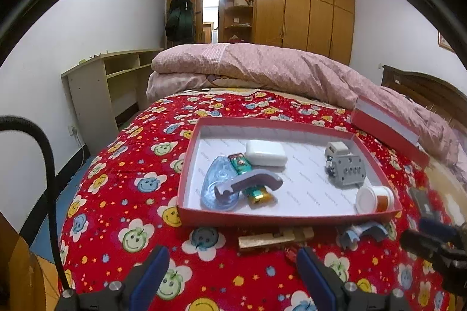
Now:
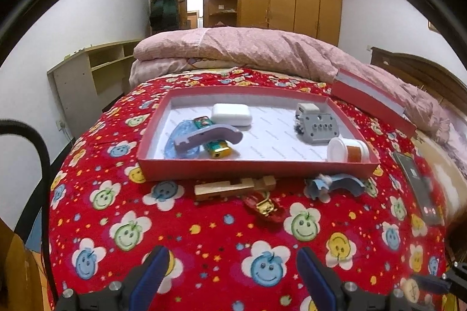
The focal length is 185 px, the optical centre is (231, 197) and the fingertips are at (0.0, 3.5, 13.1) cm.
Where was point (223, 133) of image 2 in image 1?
[262, 178]
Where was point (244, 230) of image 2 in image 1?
[285, 282]
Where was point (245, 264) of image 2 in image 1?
out of view
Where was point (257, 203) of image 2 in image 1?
[296, 254]
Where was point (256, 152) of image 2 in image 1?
[292, 198]
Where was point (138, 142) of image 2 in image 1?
[169, 177]
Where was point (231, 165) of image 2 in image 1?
[276, 220]
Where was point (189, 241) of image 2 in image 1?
[233, 292]
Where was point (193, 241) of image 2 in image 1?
[237, 293]
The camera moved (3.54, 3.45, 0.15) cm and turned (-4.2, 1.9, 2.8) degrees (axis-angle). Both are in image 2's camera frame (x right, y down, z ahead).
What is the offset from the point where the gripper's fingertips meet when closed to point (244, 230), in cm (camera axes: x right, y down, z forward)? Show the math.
Match in image 1: (285, 282)
Lens distortion: too large to triangulate
Depth ≈ 15.5 cm
Right of the camera = (x - centre x) × depth / focal length = (244 - 231) × 15.5 / 185 = 1.1 cm
Down from the camera = (y - centre y) × depth / focal length = (230 - 197) × 15.5 / 185 = 2.8 cm
Offset = (right, down, depth) - fingertips = (1.1, 2.8, 15.5) - (0.0, 3.5, 13.1) = (1.1, -0.7, 2.4) cm
Would the fingertips close on that exact spot? no
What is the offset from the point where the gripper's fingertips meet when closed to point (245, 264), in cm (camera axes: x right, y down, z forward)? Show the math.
Match in image 1: out of view, so can't triangulate
Depth ≈ 13.8 cm
Right of the camera ≈ 1.0 cm
Down from the camera ≈ 5.2 cm
Offset = (right, down, depth) - fingertips = (1.0, 5.2, 13.8) - (0.0, 3.5, 13.1) = (1.0, 1.7, 0.7) cm
Would the fingertips close on that exact spot? no
